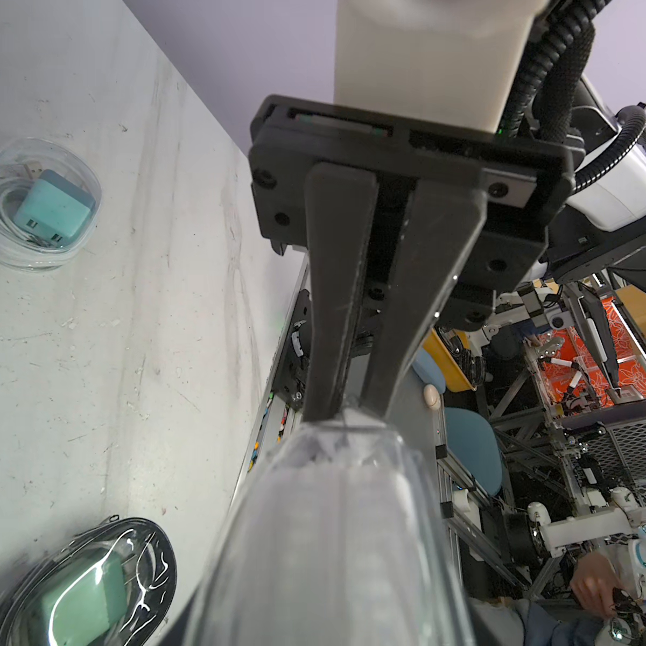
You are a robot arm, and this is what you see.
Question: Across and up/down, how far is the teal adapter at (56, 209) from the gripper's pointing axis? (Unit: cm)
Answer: left: 22.1cm; up: 2.9cm

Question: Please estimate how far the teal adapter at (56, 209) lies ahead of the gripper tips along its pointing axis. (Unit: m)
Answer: 0.235m

